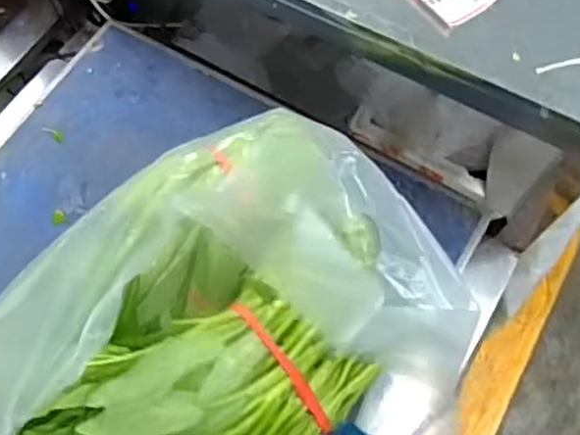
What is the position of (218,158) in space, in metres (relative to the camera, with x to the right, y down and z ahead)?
(-0.077, -0.062, 0.679)

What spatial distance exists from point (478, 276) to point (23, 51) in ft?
2.631

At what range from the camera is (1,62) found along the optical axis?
105.2 cm

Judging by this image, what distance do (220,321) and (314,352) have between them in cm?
9.0

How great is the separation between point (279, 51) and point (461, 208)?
55.3 centimetres

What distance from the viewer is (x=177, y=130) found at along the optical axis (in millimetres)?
903

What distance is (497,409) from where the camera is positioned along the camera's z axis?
1.411m

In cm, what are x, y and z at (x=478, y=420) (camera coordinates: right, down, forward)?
(33.8, 37.5, 140.7)

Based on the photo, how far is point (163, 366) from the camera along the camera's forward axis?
23.44 inches

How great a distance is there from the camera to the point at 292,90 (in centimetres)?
129.0

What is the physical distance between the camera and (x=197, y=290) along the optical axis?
0.659 meters

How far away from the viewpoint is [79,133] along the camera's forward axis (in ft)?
2.842

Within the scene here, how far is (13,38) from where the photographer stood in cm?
109.6

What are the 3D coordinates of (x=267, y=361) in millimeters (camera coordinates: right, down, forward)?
(-26, 126, 620)

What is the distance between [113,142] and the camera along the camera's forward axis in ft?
2.867

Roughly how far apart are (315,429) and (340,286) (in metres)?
0.182
